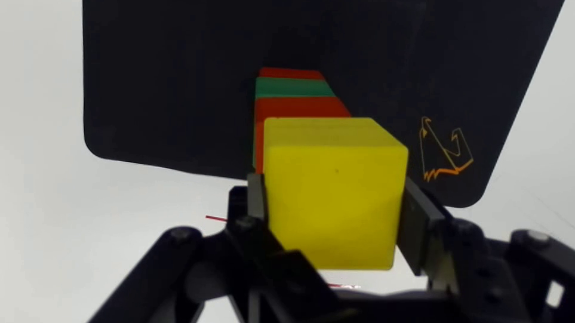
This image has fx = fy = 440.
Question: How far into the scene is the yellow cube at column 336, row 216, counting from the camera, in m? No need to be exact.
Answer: ~0.16m

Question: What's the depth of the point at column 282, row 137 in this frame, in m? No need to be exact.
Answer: ~0.17m

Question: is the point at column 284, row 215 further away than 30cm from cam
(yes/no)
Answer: no

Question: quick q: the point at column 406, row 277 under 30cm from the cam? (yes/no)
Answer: no

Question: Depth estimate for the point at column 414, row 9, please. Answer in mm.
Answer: ~344mm

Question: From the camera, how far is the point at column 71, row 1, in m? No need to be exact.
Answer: ~0.33m

